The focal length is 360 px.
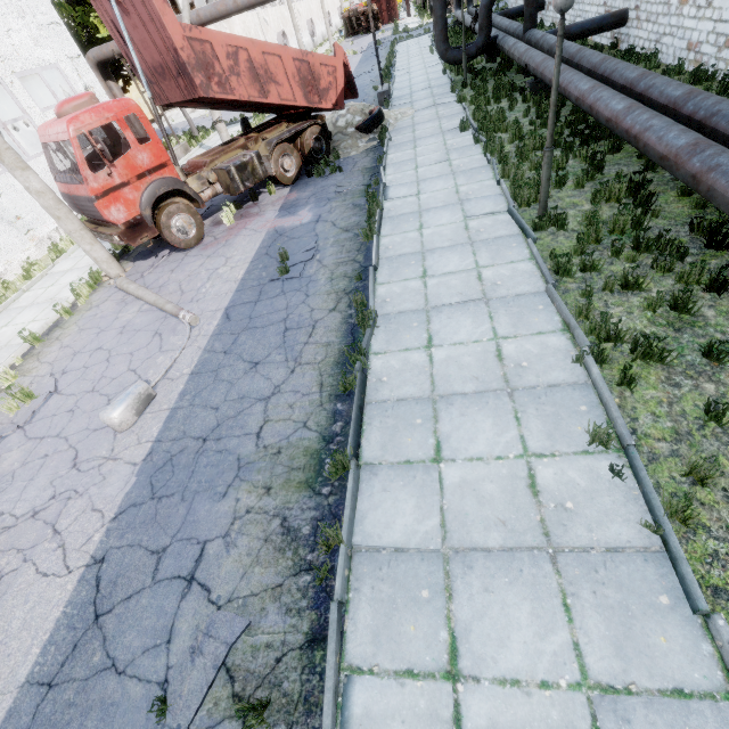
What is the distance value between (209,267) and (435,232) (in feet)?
20.0

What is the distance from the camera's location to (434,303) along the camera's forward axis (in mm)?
6508

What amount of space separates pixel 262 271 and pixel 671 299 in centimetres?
794

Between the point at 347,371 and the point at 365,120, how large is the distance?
13.0m

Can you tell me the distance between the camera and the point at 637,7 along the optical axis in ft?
44.7

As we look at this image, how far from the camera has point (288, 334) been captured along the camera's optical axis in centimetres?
693

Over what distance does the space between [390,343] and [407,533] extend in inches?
121

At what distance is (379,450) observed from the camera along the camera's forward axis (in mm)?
4715

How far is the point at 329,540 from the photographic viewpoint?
154 inches

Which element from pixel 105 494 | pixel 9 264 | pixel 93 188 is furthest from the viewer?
pixel 9 264

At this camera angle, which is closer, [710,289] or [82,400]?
[710,289]

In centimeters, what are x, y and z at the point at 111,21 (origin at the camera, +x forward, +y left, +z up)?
(987, 686, 930)

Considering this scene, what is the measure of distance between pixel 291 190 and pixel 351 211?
3744 millimetres

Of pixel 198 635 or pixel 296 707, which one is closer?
pixel 296 707

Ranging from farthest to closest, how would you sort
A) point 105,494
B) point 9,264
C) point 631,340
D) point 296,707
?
point 9,264, point 105,494, point 631,340, point 296,707

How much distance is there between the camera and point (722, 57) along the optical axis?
1013cm

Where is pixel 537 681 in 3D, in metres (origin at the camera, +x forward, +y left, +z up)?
(2.91, -1.38, -2.54)

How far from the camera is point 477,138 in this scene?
37.3 feet

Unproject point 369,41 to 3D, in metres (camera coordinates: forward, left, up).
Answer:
(43.62, -0.61, 38.65)

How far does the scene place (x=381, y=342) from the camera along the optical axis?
6148mm

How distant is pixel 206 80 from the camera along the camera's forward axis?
385 inches

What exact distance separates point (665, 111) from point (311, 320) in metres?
8.45

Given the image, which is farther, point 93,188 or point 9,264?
point 9,264
